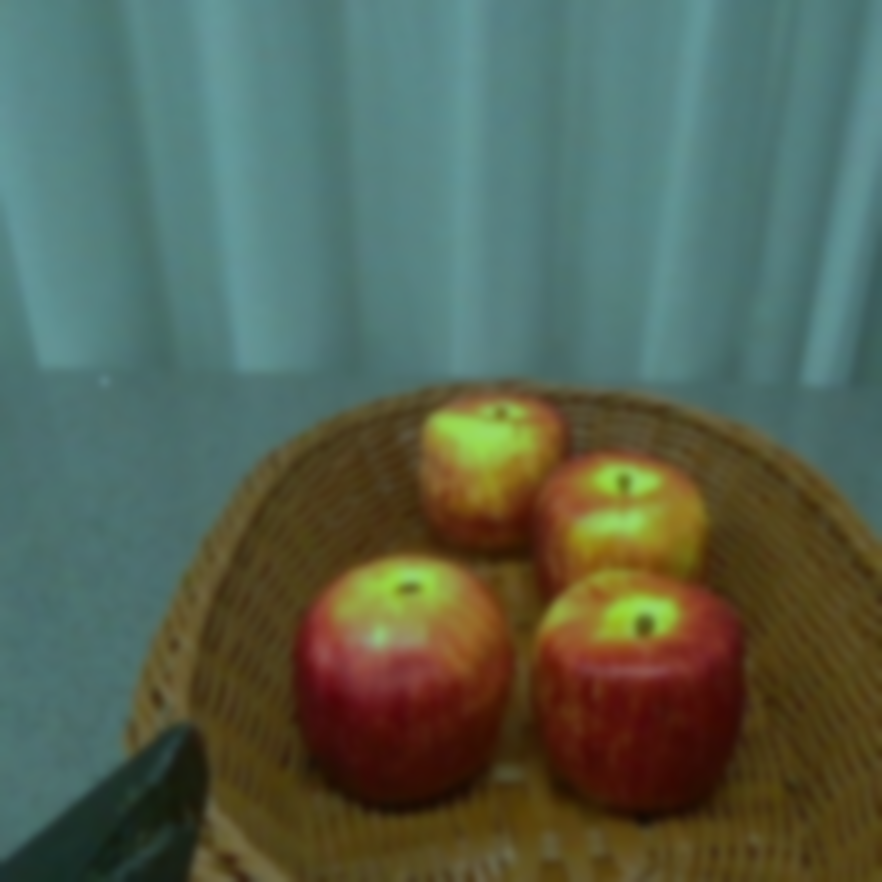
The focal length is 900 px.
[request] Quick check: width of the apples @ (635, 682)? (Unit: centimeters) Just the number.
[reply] 6.2
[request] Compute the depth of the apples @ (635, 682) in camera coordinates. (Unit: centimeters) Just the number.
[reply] 24.6
